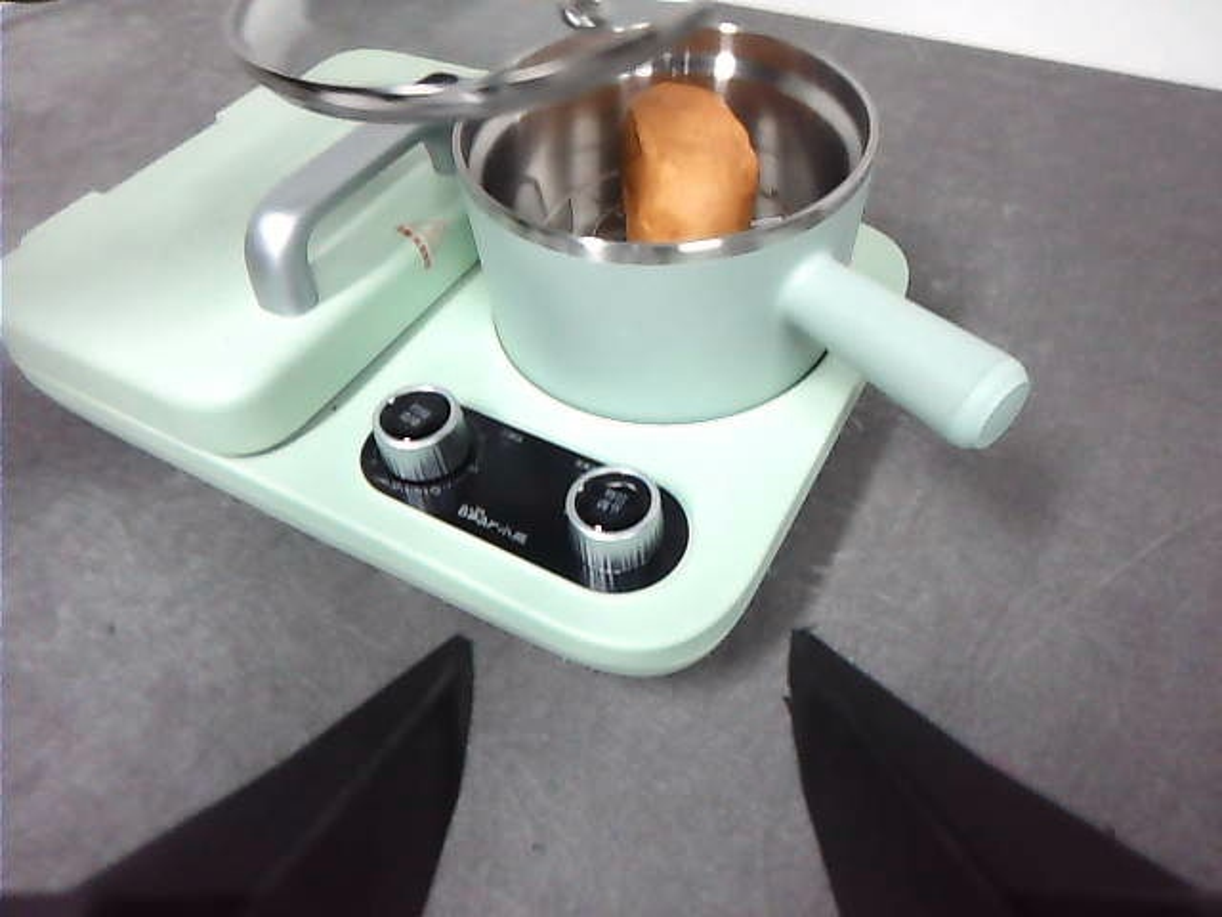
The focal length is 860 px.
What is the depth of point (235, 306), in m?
0.343
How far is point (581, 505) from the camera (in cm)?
29.3
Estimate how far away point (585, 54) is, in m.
0.269
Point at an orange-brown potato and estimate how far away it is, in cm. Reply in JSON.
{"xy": [690, 163], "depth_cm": 31.2}
